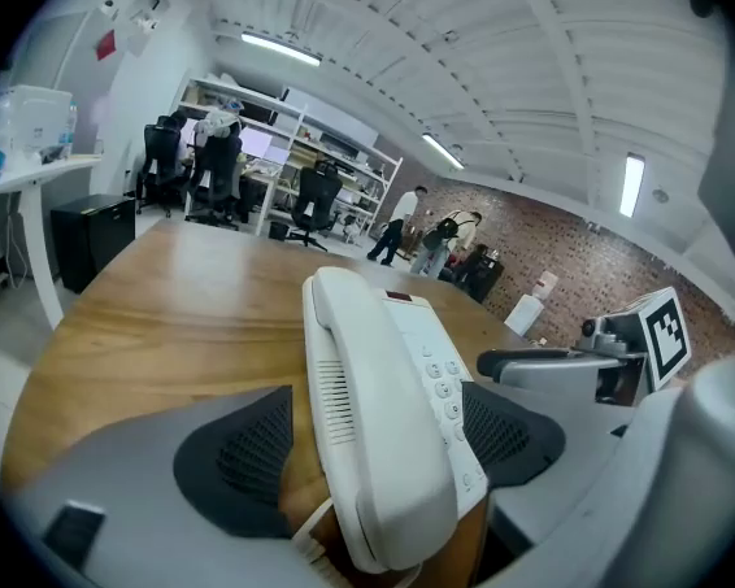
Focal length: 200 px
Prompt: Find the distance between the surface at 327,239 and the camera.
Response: 129.3 in or so.

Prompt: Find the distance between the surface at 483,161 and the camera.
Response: 121.7 in or so.

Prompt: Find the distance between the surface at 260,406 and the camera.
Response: 3.5 in or so.

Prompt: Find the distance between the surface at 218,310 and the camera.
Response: 7.5 in or so.

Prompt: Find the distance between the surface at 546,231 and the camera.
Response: 95.0 in or so.

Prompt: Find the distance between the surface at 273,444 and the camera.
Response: 3.5 in or so.

